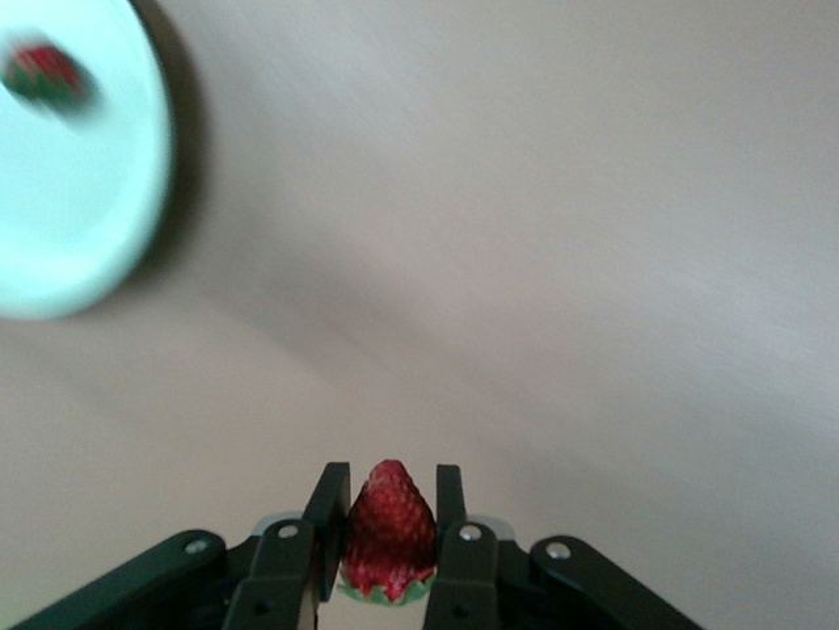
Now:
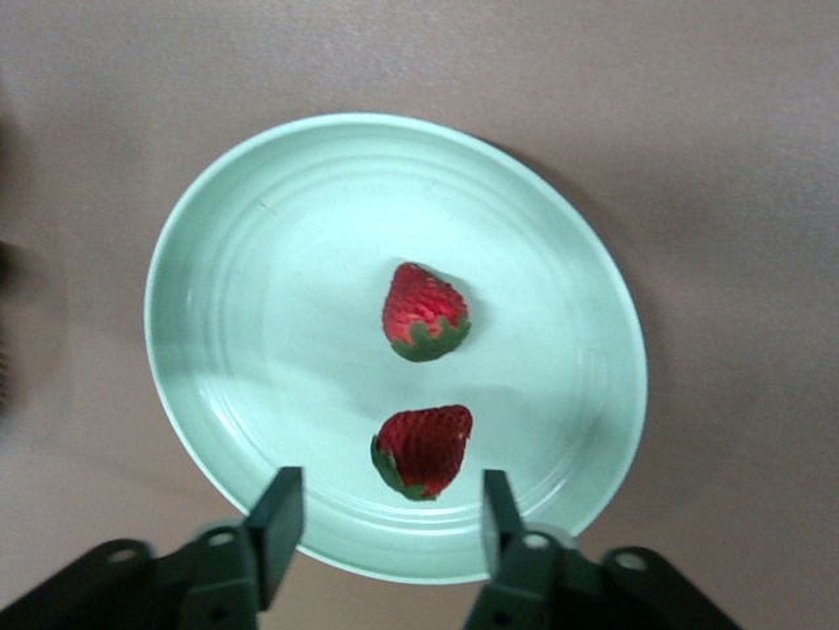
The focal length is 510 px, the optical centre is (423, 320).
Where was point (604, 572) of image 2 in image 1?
on the gripper
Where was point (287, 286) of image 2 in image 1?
out of view
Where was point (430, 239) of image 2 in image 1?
[73, 38]
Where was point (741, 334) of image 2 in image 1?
[267, 171]
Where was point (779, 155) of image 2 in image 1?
[297, 46]
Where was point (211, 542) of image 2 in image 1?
on the gripper
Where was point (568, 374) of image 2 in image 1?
[148, 170]
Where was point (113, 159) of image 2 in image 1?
out of view
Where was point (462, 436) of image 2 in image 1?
moved
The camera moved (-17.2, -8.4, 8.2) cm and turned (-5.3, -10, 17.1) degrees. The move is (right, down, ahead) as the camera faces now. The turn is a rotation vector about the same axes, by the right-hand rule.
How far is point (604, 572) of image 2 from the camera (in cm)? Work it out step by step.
Match in image 1: it moves with the camera, so can't triangulate
Estimated depth ≈ 10.6 cm
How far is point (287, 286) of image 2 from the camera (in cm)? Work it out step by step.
Match in image 1: out of view, so can't triangulate
Estimated depth ≈ 21.3 cm
